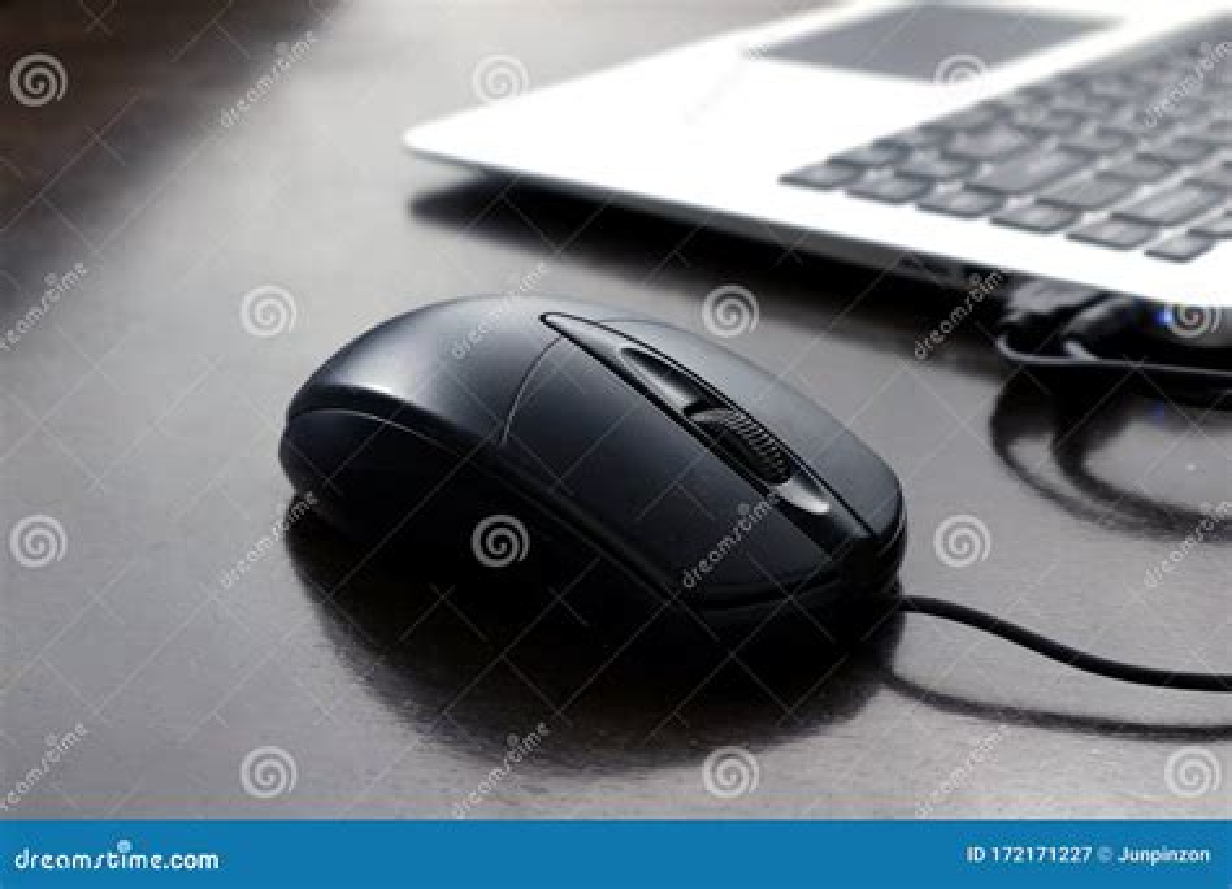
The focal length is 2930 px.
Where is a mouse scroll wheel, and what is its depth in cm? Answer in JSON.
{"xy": [744, 443], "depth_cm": 48.8}
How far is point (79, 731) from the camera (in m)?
0.47
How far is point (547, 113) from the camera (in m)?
0.73
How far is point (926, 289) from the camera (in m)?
0.62
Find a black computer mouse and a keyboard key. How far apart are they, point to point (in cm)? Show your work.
Black computer mouse: at (599, 463), depth ≈ 47.7 cm
Keyboard key: at (1033, 172), depth ≈ 63.9 cm
Difference across the image ≈ 11.2 cm
Depth difference = 63.9 - 47.7 = 16.2 cm
Distance = √(difference across the image² + depth difference²) = √(11.2² + 16.2²) = 19.7 cm
